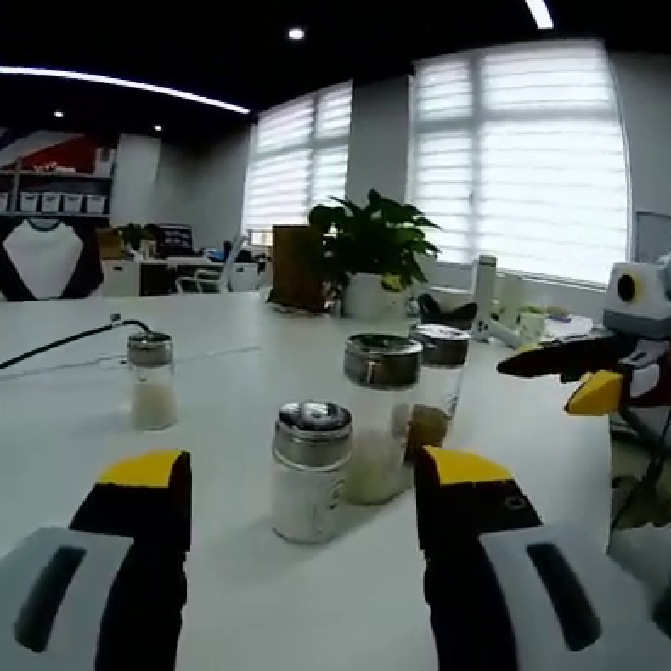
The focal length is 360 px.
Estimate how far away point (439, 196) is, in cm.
248.4
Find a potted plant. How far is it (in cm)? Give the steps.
Pixel: (372, 242)
Opposite edges: (367, 201), (395, 315)
Span in pixels = √((395 − 367)² + (315 − 201)²) = 117 px
Actual span ≈ 33.3 cm
Depth = focal length × actual span / span in pixels = 360 × 33.3 / 117 = 102.5 cm
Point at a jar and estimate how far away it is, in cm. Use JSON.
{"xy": [313, 435], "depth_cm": 17.7}
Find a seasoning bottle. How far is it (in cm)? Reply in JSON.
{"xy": [150, 350], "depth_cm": 29.6}
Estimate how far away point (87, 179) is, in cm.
399.4
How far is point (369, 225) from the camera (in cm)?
96.3
